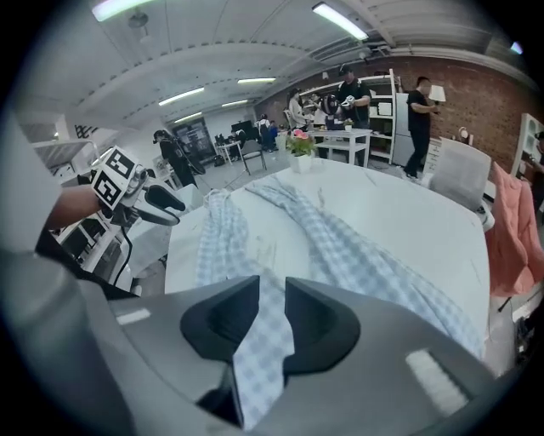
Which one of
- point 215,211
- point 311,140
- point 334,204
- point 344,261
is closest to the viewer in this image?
point 344,261

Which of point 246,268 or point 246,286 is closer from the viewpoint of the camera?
point 246,286

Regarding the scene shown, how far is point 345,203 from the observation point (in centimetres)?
28.3

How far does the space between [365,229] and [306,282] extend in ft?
0.629

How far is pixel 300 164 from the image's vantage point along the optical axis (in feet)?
1.479

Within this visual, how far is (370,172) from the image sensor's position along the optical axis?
0.385 meters

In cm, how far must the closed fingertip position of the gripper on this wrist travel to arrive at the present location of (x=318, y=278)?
9.5

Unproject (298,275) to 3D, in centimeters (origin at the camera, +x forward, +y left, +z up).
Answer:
(17.4, -3.4, -8.9)

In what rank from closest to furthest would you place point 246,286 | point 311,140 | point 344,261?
point 246,286
point 344,261
point 311,140

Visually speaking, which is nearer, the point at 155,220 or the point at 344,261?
the point at 344,261

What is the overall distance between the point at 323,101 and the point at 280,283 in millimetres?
1957

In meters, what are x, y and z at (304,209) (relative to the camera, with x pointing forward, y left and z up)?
(0.289, -0.067, 0.012)

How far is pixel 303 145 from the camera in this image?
0.420m

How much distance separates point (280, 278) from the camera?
169 mm

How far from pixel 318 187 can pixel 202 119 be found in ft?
23.643

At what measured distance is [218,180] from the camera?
330.6cm

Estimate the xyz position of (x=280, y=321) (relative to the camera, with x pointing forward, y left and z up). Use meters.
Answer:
(0.122, -0.006, -0.124)

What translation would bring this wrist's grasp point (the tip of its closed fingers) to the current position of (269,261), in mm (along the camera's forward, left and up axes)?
(96, 3, -24)

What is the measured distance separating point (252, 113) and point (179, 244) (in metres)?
7.644

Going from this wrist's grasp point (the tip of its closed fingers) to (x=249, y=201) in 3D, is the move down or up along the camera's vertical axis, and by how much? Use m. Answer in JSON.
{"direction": "up", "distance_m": 0.091}

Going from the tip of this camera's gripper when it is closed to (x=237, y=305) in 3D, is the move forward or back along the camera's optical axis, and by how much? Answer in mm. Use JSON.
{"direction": "back", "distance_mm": 29}

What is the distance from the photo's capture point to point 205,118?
4829mm

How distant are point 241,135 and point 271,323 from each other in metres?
5.991

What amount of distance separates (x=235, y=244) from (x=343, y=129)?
6.270 feet

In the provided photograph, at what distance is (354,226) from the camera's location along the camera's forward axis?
8.81 inches

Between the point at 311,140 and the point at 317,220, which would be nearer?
the point at 317,220

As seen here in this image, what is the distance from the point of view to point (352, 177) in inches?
14.88
